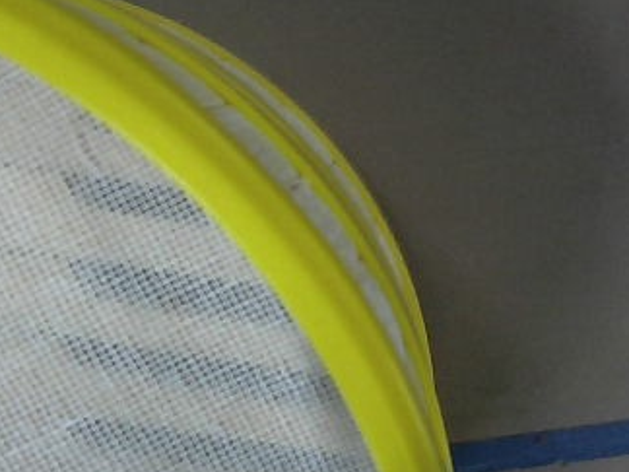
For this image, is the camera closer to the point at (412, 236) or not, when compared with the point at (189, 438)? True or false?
false

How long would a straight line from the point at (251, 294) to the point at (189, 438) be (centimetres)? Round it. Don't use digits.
three centimetres

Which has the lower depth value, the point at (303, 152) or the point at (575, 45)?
the point at (303, 152)

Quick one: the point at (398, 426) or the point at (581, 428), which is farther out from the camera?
the point at (581, 428)

